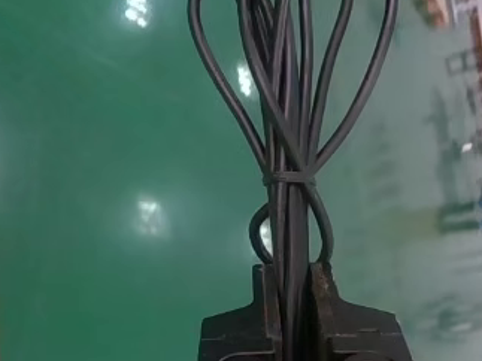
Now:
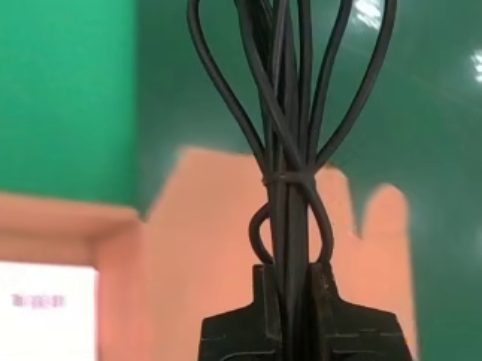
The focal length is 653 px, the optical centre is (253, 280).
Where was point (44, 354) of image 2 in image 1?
out of view
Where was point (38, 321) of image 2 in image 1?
out of view
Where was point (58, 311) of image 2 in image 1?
out of view
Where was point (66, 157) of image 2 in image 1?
out of view
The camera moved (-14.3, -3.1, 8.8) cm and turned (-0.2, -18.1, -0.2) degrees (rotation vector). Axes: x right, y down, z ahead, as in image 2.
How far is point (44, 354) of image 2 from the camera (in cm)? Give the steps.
Match in image 1: out of view, so can't triangulate
Estimated depth ≈ 36.5 cm
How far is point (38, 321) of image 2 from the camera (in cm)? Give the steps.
Match in image 1: out of view, so can't triangulate
Estimated depth ≈ 36.7 cm
